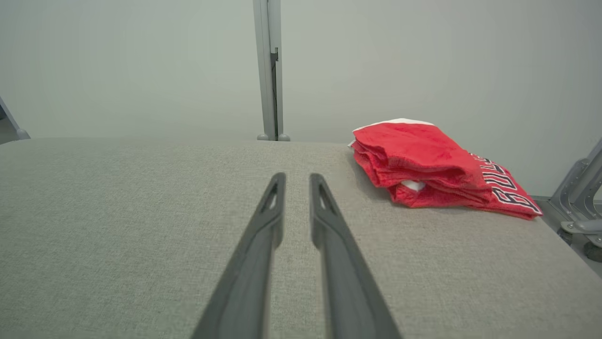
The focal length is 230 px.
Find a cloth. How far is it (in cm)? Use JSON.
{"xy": [415, 163], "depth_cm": 26.7}
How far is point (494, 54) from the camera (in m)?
0.59
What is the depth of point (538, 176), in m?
0.76
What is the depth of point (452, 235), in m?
0.26
